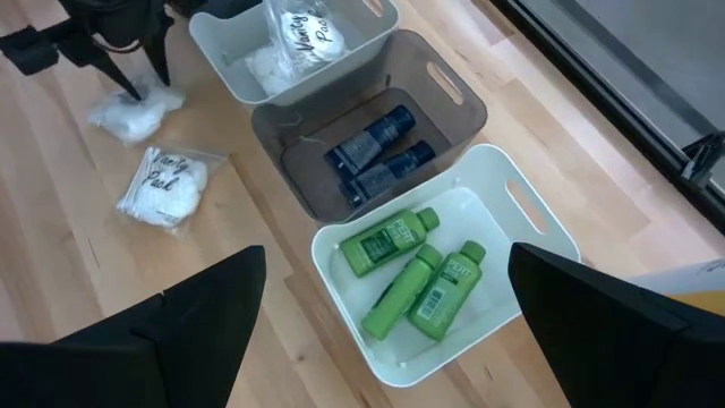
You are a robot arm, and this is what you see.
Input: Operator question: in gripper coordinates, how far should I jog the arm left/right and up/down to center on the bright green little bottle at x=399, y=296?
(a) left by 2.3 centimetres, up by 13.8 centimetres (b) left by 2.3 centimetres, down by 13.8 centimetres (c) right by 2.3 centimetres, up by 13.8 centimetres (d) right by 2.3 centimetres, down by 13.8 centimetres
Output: d
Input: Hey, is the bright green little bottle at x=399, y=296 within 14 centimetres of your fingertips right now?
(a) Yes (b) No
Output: b
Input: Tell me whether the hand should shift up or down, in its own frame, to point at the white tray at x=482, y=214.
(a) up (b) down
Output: b
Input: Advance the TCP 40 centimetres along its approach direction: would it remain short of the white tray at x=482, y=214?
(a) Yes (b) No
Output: b
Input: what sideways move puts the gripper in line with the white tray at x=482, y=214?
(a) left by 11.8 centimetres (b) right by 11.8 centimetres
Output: b
